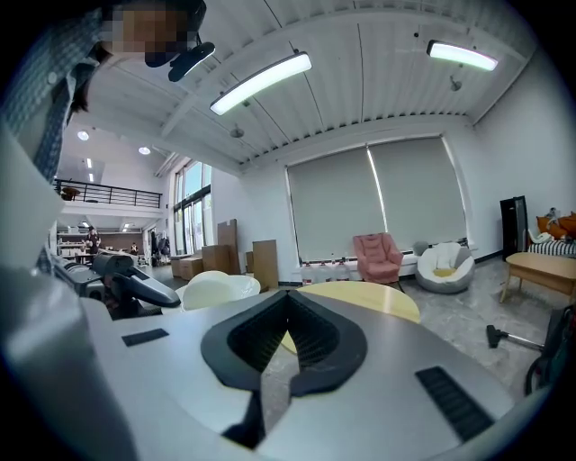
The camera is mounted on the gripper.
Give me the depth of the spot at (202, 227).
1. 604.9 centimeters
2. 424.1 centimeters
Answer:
2.
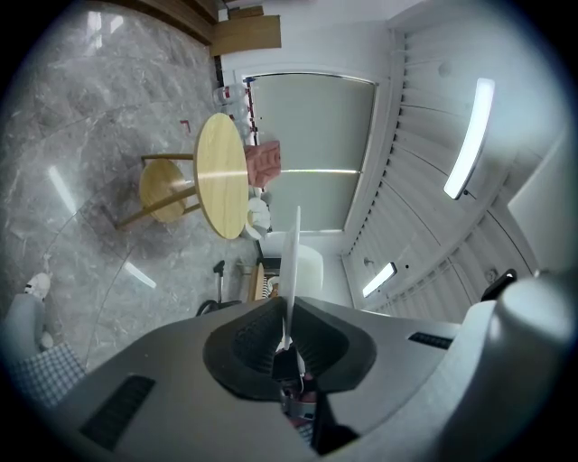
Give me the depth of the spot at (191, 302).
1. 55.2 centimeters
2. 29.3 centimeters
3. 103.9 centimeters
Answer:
3.
